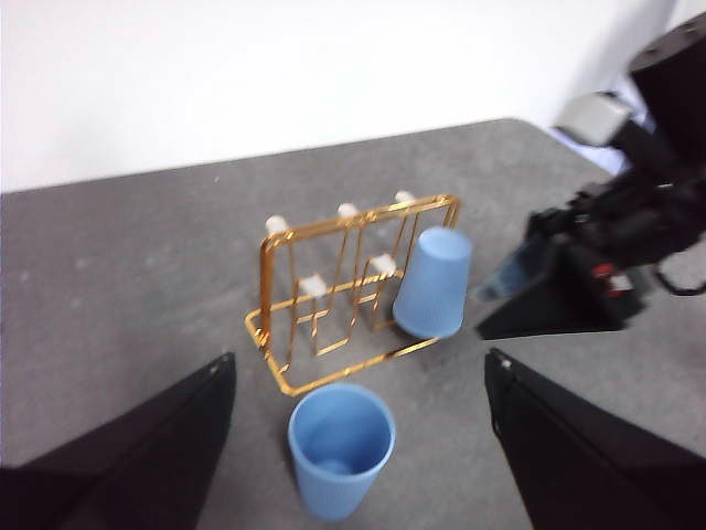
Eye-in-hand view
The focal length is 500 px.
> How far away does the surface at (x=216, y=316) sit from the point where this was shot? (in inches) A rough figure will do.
24 inches, roughly.
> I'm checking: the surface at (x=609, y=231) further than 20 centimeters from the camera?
Yes.
